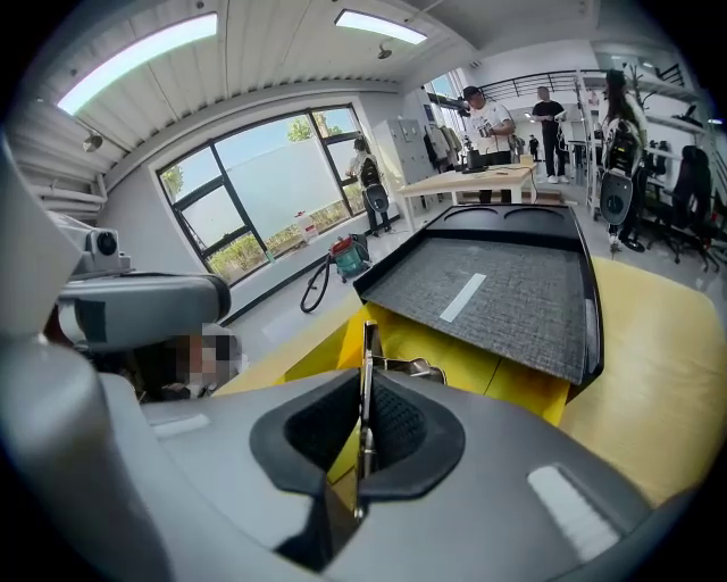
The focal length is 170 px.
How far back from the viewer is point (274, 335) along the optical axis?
5106mm

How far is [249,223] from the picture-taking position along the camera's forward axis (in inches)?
266.53

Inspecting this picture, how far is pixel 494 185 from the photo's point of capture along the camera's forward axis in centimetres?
211.8

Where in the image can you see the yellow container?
(466, 360)

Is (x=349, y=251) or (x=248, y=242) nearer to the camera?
(x=349, y=251)

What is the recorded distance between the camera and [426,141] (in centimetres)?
836.3

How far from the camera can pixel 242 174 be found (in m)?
5.93

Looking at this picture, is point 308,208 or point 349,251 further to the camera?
point 308,208

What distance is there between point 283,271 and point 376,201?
16.992 feet

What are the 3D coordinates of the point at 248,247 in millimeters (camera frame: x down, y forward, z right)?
(-1803, 7120, -5322)

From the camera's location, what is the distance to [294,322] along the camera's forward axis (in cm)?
531.5

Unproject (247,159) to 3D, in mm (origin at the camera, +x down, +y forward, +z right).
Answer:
(-5606, 5811, -5119)

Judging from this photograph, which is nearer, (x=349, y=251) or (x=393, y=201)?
(x=349, y=251)

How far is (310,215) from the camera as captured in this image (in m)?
8.16

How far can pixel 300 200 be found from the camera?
25.172 ft

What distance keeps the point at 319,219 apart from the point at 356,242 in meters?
4.02

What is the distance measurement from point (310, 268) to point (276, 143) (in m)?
6.31

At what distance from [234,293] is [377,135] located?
10.52 m
